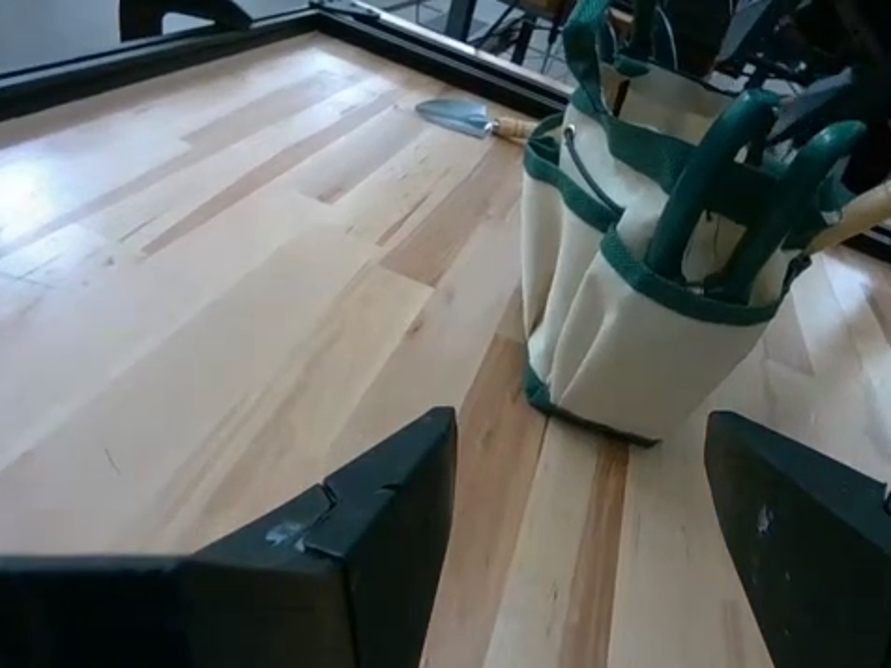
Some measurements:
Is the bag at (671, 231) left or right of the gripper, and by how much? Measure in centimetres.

Looks like 4.2 centimetres right.

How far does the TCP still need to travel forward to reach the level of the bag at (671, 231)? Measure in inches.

5.0 inches.

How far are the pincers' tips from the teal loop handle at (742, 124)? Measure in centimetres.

approx 13.3 centimetres

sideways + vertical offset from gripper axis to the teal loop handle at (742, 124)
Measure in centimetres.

Move 5.7 centimetres right and 5.5 centimetres up.

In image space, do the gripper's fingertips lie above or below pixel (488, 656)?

In the picture, the gripper's fingertips are above pixel (488, 656).

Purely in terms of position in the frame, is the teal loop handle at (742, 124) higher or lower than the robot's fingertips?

In the frame, the teal loop handle at (742, 124) appears higher than the robot's fingertips.

